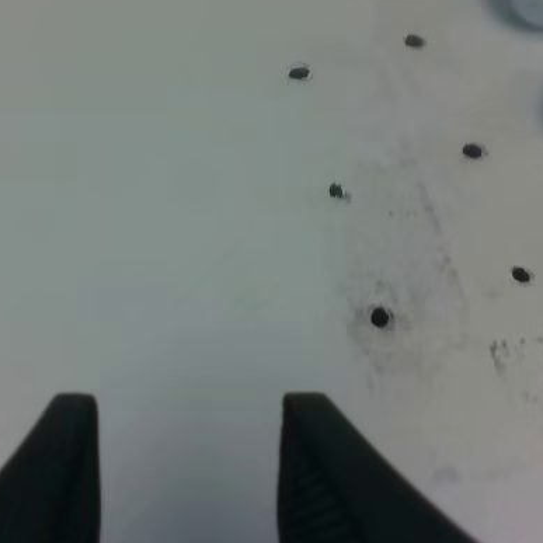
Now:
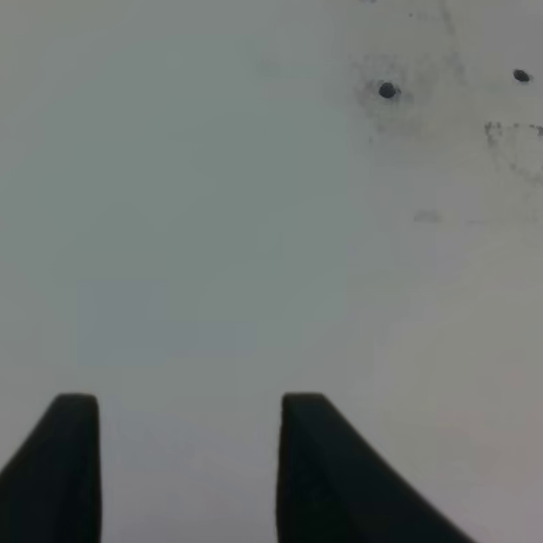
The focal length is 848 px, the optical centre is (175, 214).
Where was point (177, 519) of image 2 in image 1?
out of view
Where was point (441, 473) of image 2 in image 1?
out of view
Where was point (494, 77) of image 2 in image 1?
[492, 281]
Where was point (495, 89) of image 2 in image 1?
[496, 296]
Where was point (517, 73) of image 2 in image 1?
[515, 272]
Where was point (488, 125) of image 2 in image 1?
[494, 345]
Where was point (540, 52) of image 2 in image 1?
[537, 239]
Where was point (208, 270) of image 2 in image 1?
out of view
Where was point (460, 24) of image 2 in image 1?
[447, 215]
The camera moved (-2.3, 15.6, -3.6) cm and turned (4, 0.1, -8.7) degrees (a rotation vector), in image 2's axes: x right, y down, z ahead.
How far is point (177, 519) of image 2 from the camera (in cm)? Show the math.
Match in image 1: out of view, so can't triangulate
Estimated depth ≈ 31.2 cm
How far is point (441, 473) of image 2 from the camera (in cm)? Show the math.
Match in image 1: out of view, so can't triangulate
Estimated depth ≈ 32.5 cm
